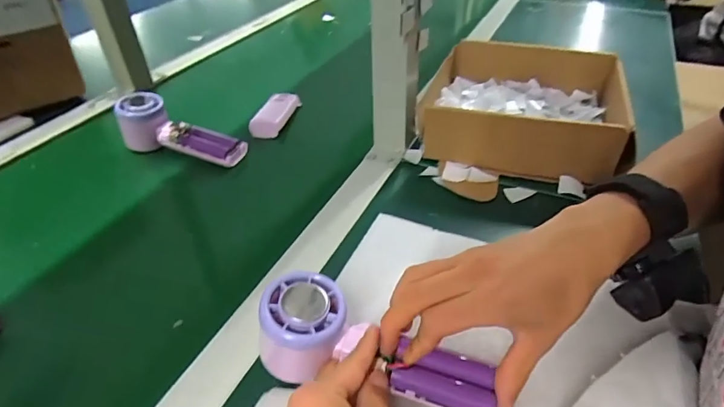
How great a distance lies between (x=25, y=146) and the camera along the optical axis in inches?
22.80

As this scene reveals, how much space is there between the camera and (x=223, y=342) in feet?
1.139

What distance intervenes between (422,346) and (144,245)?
63.3cm

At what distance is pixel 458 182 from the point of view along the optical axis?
19.34 inches

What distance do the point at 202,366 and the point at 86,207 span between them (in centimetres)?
31.6

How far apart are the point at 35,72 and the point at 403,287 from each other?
2.019 ft

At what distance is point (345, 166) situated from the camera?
0.960 m

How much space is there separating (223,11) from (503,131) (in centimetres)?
115.8

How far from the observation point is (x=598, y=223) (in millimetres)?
297

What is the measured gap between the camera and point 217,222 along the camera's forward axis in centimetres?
83.7

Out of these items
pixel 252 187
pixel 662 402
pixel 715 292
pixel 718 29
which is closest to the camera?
pixel 662 402

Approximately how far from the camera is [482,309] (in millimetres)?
264

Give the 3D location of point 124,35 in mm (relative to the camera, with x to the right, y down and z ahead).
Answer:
(-344, -243, 662)

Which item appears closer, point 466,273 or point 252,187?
point 466,273

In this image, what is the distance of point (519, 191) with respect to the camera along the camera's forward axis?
1.575 ft

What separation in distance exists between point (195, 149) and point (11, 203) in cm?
21.0

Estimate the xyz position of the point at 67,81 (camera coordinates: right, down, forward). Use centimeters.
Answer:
(-41.6, -17.2, 64.6)

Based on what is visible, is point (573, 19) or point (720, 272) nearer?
point (720, 272)

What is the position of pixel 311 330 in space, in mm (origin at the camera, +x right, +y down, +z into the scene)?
(-31, 79, 284)

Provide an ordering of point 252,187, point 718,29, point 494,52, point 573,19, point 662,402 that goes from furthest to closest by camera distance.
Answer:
point 718,29 → point 573,19 → point 252,187 → point 494,52 → point 662,402

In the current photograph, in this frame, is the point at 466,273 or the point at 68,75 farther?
the point at 68,75

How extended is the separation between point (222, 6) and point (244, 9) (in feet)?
0.203

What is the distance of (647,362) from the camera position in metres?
0.297
